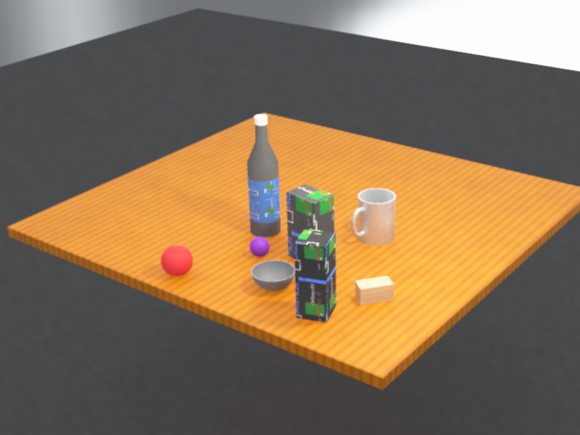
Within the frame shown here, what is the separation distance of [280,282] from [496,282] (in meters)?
0.49

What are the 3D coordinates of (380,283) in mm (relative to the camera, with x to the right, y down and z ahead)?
(193, 141, 2006)

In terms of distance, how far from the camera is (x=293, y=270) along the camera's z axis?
2075 millimetres

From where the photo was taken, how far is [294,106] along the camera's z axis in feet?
18.78

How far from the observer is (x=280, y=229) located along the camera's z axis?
234.3 cm

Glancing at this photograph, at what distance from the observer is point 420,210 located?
241.9 cm

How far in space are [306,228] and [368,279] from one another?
0.20m

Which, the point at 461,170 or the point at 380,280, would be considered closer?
the point at 380,280

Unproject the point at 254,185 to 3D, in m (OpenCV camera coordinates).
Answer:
(-0.085, -0.078, 2.250)

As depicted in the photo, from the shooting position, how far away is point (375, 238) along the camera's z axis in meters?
2.24

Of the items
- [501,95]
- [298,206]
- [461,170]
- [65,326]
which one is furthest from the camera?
[501,95]

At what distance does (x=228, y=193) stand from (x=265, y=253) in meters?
0.40

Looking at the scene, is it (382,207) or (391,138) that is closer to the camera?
(382,207)

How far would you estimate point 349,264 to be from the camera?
7.120 feet

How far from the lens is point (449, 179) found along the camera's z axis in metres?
2.60

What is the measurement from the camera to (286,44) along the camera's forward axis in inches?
275.99

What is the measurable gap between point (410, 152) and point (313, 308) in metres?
0.97
